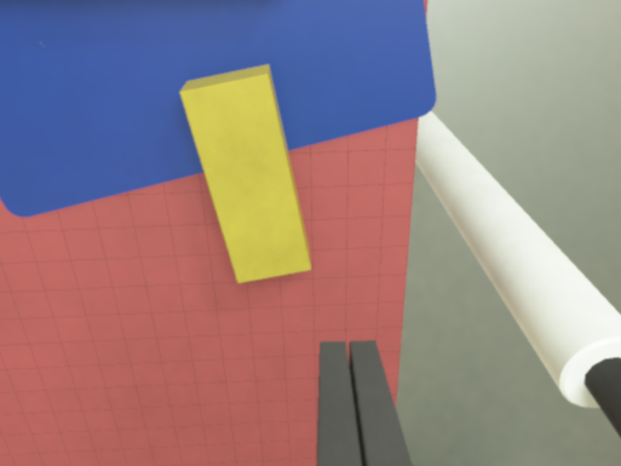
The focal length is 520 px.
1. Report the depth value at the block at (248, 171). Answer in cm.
36.8cm.
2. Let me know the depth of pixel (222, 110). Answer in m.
0.346m.
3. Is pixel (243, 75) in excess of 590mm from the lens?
No.
